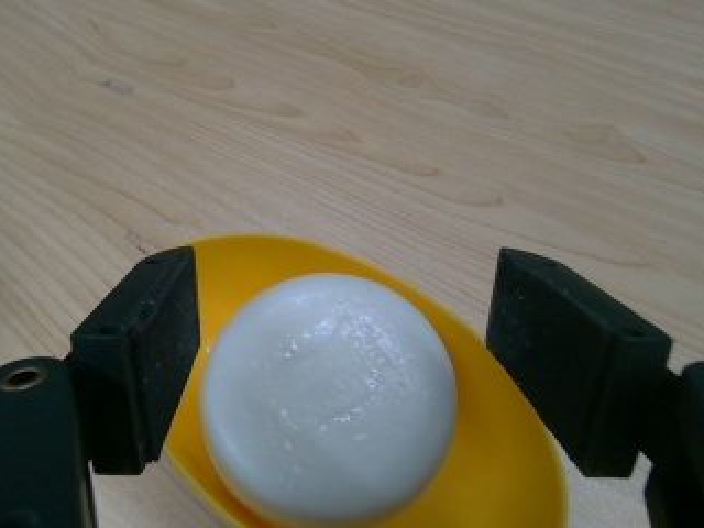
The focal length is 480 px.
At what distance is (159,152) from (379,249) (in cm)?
12.9

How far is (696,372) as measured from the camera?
71mm

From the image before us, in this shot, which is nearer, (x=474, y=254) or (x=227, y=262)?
(x=227, y=262)

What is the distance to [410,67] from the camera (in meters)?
0.286

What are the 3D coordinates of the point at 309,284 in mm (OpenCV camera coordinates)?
(-12, 6, 130)

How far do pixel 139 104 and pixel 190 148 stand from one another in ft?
0.173

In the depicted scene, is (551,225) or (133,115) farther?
(133,115)

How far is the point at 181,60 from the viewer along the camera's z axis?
0.289 meters

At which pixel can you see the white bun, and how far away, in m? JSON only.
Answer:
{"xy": [331, 397], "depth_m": 0.113}

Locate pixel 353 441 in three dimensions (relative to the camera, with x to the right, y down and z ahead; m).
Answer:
(0.000, 0.040, 0.108)

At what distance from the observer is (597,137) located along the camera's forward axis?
255 mm

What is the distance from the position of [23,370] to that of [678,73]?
0.341 meters

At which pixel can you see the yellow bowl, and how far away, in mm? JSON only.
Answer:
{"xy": [500, 485], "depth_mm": 122}

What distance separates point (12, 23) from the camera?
31.3cm

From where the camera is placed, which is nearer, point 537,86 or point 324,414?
point 324,414

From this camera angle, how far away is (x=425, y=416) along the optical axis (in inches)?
4.43

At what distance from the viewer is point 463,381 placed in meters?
0.131

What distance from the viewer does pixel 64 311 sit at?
191 millimetres

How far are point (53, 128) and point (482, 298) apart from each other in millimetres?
245
